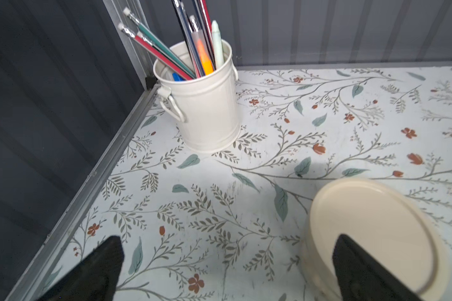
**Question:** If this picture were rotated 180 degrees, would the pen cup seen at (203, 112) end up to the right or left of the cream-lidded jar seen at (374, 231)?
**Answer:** right

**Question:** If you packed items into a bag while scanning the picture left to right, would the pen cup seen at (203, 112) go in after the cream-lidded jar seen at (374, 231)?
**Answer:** no

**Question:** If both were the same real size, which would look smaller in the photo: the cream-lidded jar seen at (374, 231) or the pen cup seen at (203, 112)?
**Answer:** the pen cup

